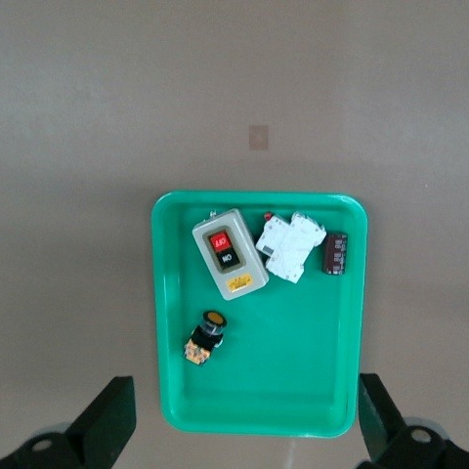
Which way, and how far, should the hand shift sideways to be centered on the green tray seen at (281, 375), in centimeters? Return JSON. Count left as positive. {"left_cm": -2.2}
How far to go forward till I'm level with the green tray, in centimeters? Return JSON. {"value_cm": 35.1}
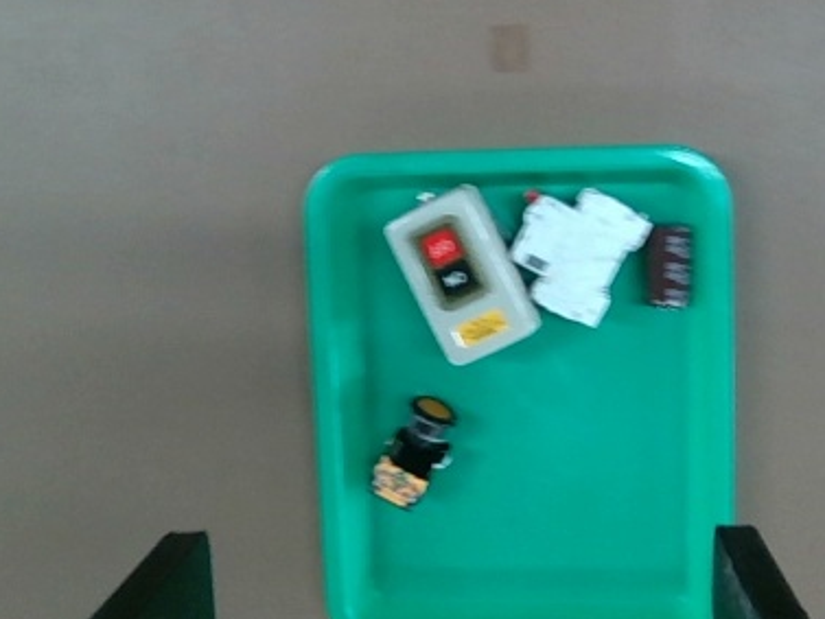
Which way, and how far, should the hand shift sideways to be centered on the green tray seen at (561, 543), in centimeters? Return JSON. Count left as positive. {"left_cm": -3.7}
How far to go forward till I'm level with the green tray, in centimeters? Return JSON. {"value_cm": 39.0}
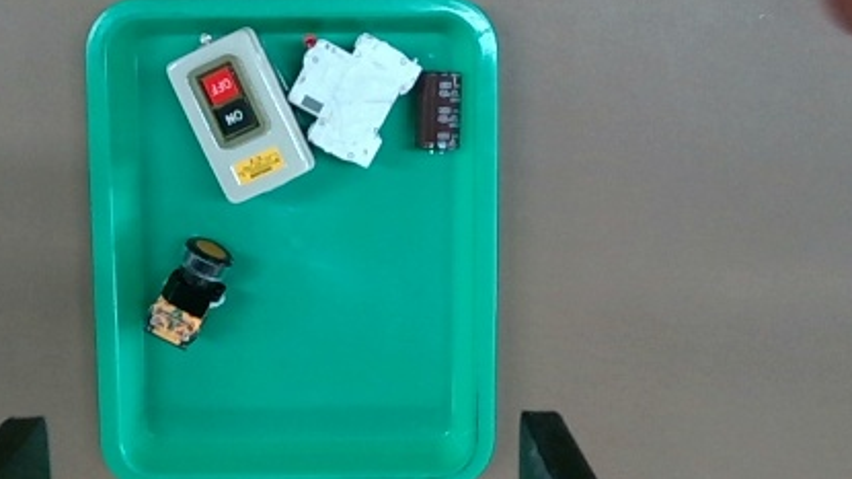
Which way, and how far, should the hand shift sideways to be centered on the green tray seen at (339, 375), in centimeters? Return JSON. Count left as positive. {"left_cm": -1.0}
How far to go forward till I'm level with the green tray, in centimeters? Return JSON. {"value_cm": 37.9}
